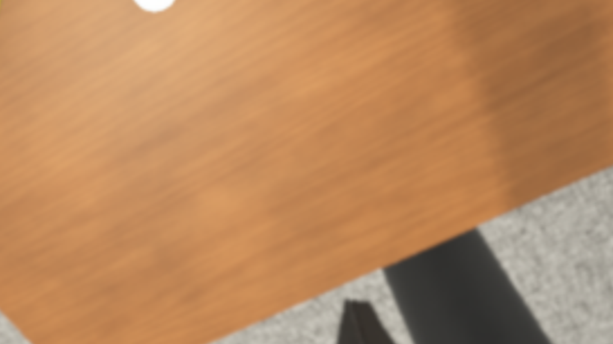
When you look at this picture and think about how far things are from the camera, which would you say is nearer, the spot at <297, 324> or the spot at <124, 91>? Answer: the spot at <124, 91>
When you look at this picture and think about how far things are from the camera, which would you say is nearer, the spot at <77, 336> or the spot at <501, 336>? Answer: the spot at <77, 336>
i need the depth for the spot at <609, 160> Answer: 18.0 in
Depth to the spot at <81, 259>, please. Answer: 16.8 in
